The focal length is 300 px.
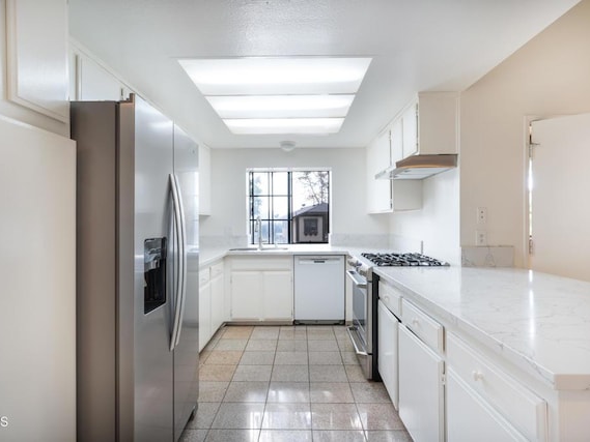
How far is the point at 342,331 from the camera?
3448 millimetres

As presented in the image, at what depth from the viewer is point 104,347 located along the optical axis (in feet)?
3.83

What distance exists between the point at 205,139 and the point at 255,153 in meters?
0.75

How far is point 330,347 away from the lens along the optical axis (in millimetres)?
3021

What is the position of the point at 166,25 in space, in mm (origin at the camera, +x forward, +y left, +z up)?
(1485, 643, 981)

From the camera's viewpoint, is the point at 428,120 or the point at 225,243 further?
the point at 225,243

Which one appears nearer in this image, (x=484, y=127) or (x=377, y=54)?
(x=377, y=54)

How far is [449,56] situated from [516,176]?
1063 mm

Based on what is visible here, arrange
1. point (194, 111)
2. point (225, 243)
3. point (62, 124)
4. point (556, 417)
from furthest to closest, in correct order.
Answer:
point (225, 243) > point (194, 111) > point (62, 124) > point (556, 417)

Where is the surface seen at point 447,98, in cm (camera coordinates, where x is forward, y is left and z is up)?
(224, -116, 93)

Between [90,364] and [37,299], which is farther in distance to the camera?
[90,364]

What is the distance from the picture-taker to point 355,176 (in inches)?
163

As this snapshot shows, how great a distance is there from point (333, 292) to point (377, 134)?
76.7 inches

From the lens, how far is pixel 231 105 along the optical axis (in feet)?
8.42

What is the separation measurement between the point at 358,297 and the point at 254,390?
44.9 inches

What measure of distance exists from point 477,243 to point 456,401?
1.38 meters

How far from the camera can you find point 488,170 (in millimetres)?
2204

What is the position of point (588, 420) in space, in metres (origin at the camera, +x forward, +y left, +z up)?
(0.73, -0.73, -0.49)

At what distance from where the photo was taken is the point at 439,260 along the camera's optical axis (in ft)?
8.19

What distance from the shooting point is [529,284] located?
5.41 ft

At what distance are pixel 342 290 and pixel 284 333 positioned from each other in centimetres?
86

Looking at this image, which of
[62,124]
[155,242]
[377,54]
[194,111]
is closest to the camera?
[62,124]

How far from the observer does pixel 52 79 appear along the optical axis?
1.08m
